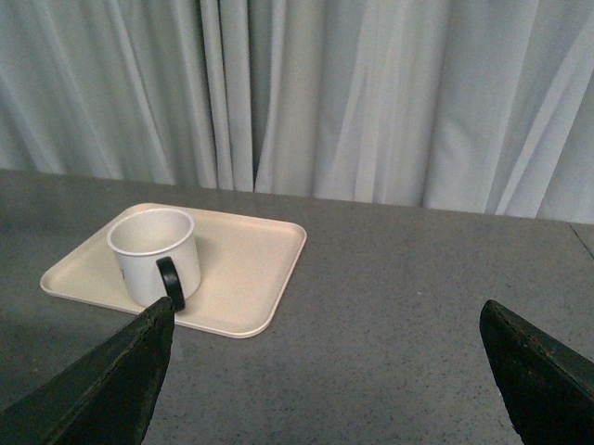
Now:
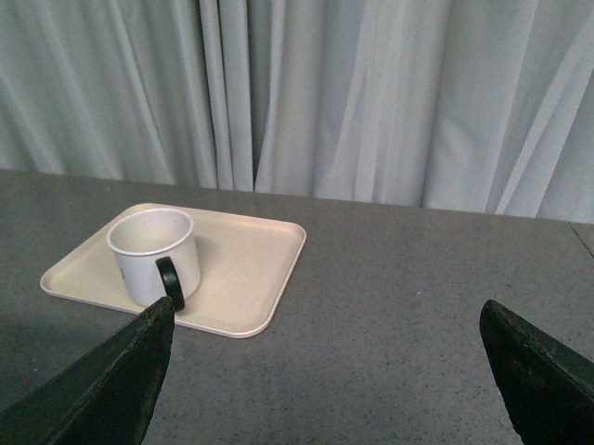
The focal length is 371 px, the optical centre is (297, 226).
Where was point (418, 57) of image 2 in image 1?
[418, 57]
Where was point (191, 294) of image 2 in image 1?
[192, 294]
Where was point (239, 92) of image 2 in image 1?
[240, 92]
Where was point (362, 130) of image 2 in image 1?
[362, 130]
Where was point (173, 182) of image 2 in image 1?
[173, 182]
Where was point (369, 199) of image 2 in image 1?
[369, 200]
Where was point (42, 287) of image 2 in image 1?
[42, 288]
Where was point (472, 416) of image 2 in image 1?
[473, 417]
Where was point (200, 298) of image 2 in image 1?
[201, 299]
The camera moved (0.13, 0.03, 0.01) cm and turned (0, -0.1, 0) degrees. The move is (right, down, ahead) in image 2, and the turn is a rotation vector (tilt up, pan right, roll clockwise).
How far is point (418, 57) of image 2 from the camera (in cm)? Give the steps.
Same point in image 1: (418, 57)
Lens distortion: small
Without the rotation = (418, 57) rotated by (0, 0.1, 0) degrees = (419, 57)
Shift in x = 419 - 418 = 1 px, too small to triangulate
Estimated depth: about 51.4 cm
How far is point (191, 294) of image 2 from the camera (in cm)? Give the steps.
Same point in image 1: (192, 294)
Lens distortion: small
Without the rotation = (192, 294) rotated by (0, 0.1, 0) degrees = (193, 294)
Shift in x = 193 - 191 = 2 px, too small to triangulate
Estimated depth: about 45.2 cm
